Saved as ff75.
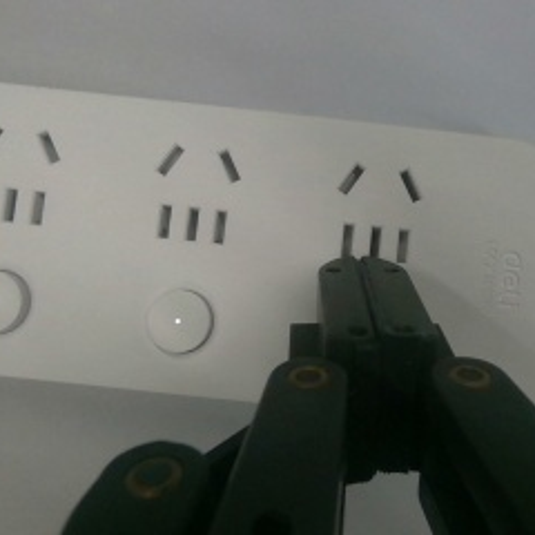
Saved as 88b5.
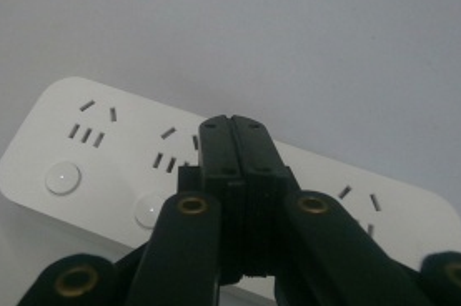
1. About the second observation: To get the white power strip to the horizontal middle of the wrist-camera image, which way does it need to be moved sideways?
right
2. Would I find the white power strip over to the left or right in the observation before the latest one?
left
